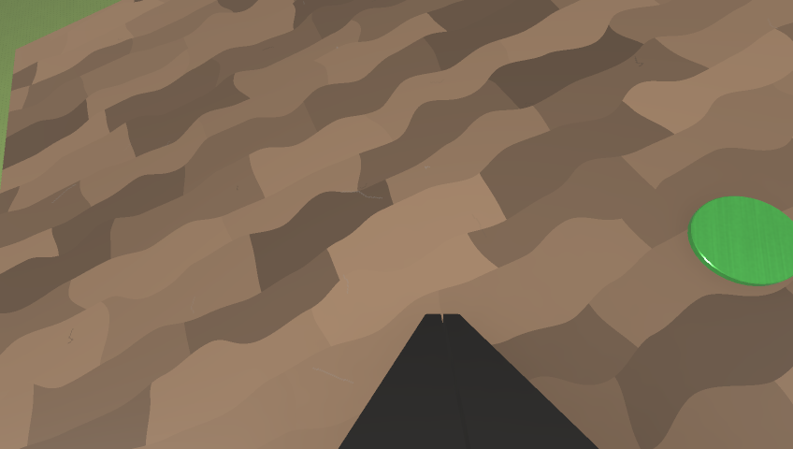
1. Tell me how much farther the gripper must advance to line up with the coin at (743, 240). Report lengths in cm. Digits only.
0.7
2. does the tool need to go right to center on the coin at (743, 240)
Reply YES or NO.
YES.
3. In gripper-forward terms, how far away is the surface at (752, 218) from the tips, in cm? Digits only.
1.1
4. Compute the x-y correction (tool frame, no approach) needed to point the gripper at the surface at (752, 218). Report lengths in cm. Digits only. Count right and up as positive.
[+7.1, +2.1]
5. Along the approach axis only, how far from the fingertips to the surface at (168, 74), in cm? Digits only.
9.9
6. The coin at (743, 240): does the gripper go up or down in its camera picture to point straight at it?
up
